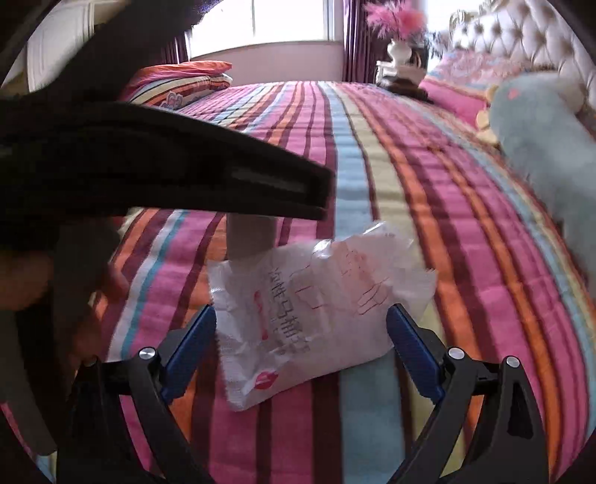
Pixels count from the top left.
### How much distance separates the camera from the surface at 395,163 in mm? Leave out the unit.
269

### In this picture, how far from the camera is the surface at 408,368 in mm? Leave out the unit.
81

### how far apart the surface at 408,368 and the surface at 395,163
Answer in mm. Leave out the unit.
258

### Give me the range from the camera to the surface at 447,358. Answer in mm. Leave out the unit.
64

### The surface at 447,358 is how far from the surface at 145,317 in mm? Leave out the unit.
180

### Ranking the surface at 330,392 and the surface at 145,317 by distance from the camera, which comes out farther?
surface at 145,317

### Which is more close to camera, the surface at 369,80 or the surface at 172,236?
surface at 172,236

